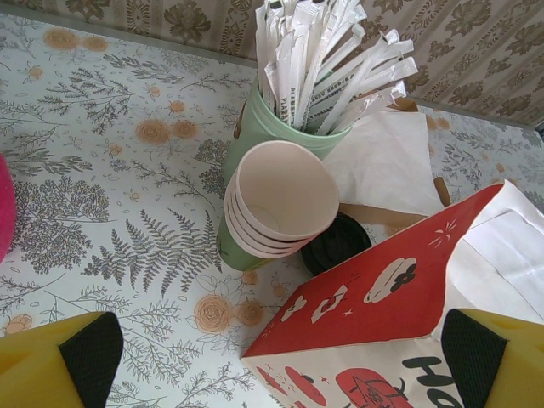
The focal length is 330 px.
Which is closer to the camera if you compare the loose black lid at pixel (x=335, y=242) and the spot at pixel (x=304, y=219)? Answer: the spot at pixel (x=304, y=219)
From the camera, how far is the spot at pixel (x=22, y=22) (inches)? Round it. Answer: 17 in
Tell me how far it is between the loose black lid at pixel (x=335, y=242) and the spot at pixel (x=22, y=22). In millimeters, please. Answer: 498 mm
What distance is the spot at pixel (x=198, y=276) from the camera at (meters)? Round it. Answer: 0.37 m
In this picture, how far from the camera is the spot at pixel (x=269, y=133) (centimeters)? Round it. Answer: 31 cm
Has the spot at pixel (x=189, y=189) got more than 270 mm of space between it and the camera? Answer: yes
